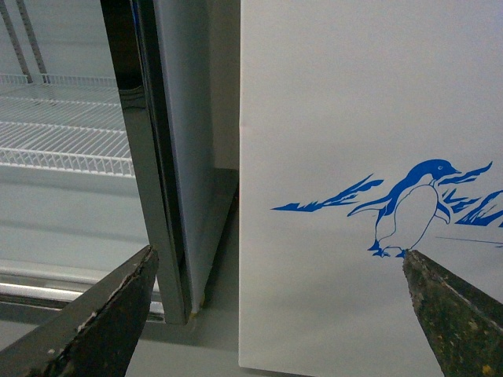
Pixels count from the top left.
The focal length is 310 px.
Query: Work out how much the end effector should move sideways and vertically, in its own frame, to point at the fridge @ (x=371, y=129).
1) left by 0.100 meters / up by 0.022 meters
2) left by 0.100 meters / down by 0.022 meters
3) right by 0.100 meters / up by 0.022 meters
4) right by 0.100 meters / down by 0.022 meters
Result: 4
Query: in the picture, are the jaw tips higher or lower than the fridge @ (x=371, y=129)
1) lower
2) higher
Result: 1
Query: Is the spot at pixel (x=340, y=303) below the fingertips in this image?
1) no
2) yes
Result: 2
